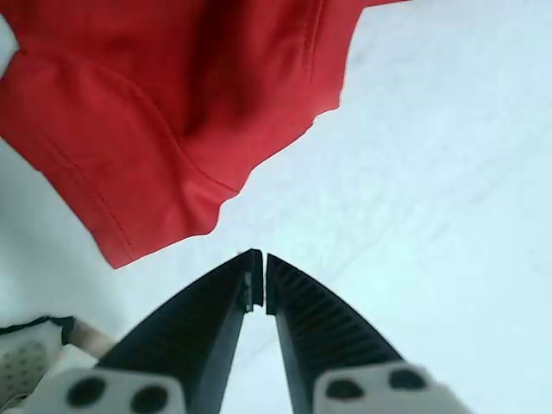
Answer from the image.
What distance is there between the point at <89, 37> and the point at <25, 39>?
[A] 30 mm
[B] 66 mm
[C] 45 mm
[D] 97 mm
[A] 30 mm
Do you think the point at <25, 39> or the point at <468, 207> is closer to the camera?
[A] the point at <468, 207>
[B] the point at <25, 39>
[B] the point at <25, 39>
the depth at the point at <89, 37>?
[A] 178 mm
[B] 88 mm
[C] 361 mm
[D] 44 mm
[A] 178 mm
